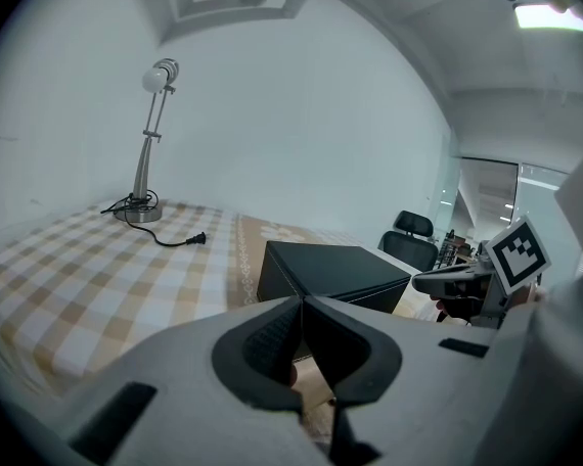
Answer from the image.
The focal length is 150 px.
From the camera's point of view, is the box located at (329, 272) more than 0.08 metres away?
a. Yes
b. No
a. Yes
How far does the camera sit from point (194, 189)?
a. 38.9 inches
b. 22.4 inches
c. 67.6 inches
b. 22.4 inches
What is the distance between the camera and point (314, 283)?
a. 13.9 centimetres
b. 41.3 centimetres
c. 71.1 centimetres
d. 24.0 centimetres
a. 13.9 centimetres
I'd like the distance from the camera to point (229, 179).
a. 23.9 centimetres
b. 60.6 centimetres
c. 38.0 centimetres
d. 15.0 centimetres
b. 60.6 centimetres
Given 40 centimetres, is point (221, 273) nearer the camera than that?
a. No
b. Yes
b. Yes
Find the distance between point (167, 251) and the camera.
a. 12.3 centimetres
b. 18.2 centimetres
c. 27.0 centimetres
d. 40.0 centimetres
c. 27.0 centimetres
